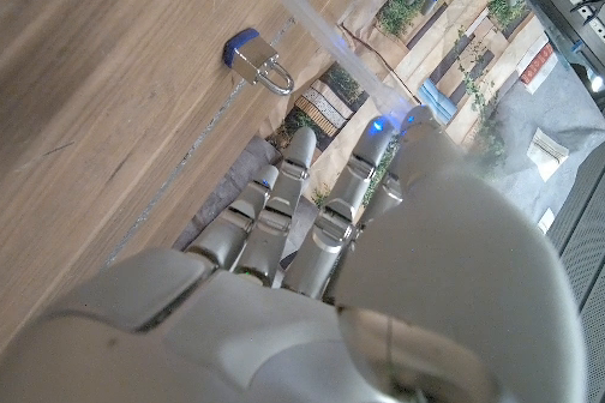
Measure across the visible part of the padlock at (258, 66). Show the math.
Real size ≈ 4.8 cm
Endpoints: (245, 79), (275, 51)
Size in pixels = √((275 - 245)² + (79 - 51)²) = 41 px
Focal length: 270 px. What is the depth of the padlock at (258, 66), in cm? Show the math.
Distance from the camera = focal length · real size / size in pixels = 270 · 4.8 / 41 = 31.6 cm
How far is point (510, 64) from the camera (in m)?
0.795
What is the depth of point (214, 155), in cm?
47.5
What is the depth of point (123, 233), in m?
0.344
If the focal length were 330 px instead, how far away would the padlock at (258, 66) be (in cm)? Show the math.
Distance from the camera = focal length · real size / size in pixels = 330 · 4.8 / 41 = 38.6 cm
